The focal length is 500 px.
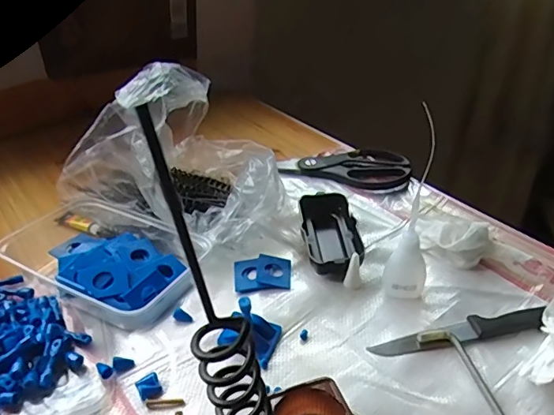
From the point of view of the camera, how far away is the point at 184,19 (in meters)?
0.79

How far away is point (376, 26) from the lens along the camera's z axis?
1467 millimetres

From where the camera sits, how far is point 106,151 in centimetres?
55.2

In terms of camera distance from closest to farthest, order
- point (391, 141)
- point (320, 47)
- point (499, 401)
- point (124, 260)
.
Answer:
1. point (499, 401)
2. point (124, 260)
3. point (320, 47)
4. point (391, 141)

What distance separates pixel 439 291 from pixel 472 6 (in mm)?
1177

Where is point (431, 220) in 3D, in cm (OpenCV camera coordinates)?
(15.3, 1.3, 49.5)

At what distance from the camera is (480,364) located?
14.90 inches

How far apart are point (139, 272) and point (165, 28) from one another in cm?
48.5

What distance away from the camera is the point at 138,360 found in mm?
391

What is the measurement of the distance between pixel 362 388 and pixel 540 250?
9.92 inches

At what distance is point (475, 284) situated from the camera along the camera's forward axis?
45.1 centimetres

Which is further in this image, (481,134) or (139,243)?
(481,134)

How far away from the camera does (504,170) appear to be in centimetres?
176.5

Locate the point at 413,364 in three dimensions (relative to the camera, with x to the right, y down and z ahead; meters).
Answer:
(0.104, 0.120, 0.382)

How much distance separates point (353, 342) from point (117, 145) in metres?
0.34

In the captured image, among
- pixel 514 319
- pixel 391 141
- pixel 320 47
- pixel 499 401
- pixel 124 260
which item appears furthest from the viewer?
pixel 391 141

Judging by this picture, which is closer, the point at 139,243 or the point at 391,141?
the point at 139,243

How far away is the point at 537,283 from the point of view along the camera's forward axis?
453 mm

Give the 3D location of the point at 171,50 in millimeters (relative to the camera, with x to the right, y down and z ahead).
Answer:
(-171, -255, 810)

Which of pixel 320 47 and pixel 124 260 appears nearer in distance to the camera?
pixel 124 260

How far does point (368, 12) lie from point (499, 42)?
1.281 ft

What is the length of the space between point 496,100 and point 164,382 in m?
1.53

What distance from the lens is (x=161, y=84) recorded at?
487 mm
